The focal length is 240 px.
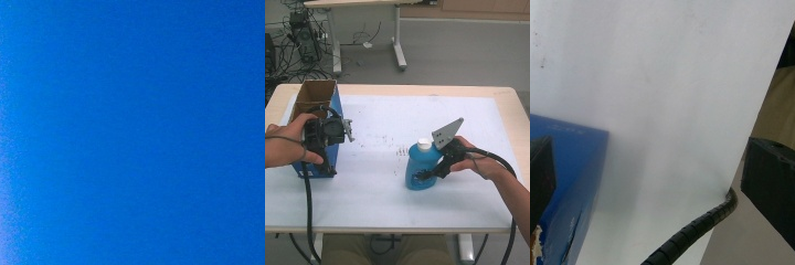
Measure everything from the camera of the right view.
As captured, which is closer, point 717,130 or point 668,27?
point 668,27

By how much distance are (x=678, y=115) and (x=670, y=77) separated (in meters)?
0.04

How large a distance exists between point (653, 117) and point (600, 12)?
11.3 cm

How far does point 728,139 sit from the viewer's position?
0.26 metres

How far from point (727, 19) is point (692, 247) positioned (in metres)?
0.25

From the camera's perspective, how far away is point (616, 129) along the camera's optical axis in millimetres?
247

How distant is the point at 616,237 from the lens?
0.28 meters

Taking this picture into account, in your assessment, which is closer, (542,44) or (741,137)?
(542,44)

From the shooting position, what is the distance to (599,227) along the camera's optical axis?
0.891 feet

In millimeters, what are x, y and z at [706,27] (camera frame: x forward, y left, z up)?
(231, -40, 98)

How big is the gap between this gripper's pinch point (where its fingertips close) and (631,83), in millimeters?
138

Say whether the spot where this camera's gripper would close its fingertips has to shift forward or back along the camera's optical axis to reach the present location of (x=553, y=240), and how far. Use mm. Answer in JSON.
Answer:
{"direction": "back", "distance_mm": 24}

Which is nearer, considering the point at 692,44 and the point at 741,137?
the point at 692,44

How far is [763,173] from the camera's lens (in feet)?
0.32

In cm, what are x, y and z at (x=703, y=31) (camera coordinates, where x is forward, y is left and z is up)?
(23.2, -3.8, 9.4)

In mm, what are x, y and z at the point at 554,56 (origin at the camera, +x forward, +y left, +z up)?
(226, 107, 76)

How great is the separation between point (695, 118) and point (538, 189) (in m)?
0.19

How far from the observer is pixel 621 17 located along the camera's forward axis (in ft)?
0.73

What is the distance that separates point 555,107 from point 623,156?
0.287 feet

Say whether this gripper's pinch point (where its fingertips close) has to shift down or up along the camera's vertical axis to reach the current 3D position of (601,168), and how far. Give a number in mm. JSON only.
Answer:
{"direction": "down", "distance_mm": 29}

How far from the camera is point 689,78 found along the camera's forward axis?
0.24 m

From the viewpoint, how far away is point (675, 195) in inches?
10.55

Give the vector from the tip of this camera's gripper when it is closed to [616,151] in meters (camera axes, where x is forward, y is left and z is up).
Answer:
(0.139, 0.041, -0.013)

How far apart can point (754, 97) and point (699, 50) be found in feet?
0.23

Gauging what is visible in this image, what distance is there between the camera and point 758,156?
0.10 metres
